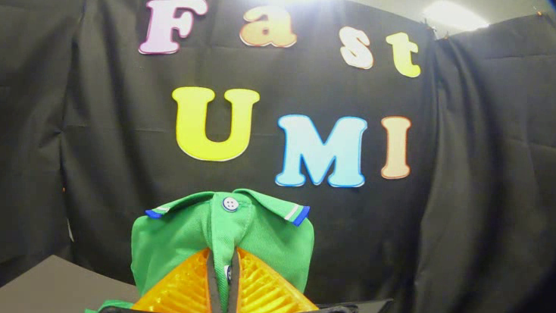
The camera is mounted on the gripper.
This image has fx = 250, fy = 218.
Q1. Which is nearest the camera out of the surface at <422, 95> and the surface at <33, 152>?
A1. The surface at <33, 152> sits closer.

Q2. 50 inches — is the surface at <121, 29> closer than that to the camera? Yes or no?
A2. Yes

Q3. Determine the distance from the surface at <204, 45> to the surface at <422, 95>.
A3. Around 40.2 inches, point to point.

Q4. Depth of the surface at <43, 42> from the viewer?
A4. It's roughly 19.9 inches from the lens.

